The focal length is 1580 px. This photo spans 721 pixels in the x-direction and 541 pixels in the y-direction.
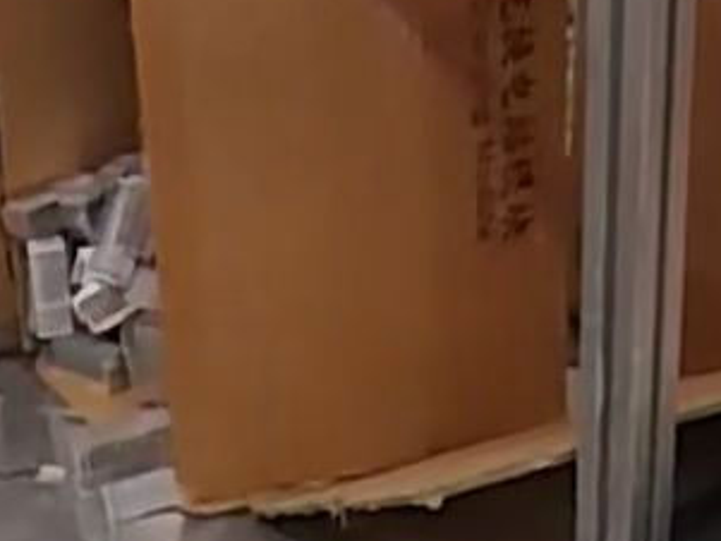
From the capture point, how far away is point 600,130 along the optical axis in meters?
0.895

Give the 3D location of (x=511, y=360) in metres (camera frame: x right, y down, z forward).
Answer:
(0.119, 0.073, 1.290)

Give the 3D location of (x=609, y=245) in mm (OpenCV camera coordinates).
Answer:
(135, -13, 892)

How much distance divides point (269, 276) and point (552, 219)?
0.265m

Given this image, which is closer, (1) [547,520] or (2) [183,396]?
(1) [547,520]

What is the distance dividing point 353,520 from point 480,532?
8.7 cm

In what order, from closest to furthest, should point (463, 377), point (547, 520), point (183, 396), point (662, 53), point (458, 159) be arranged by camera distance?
point (662, 53), point (547, 520), point (458, 159), point (463, 377), point (183, 396)

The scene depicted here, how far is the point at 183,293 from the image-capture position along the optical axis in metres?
1.409

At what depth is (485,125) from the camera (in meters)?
1.149

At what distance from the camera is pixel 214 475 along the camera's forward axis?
1.477m

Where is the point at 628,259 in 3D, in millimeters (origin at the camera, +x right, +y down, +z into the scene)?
(145, -5, 889)

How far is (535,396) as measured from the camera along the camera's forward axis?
4.317 feet

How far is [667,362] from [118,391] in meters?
0.600

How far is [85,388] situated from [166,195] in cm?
19.2

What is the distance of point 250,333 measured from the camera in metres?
1.381

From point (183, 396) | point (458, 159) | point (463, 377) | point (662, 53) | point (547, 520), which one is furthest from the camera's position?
point (183, 396)

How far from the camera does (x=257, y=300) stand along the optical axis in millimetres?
1357

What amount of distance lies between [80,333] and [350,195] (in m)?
0.319

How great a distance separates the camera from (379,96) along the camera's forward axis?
1135mm

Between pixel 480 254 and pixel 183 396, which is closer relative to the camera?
pixel 480 254

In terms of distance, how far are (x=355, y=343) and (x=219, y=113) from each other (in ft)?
0.789

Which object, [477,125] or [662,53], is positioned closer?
[662,53]

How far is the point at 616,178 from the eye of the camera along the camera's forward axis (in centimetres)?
87.3
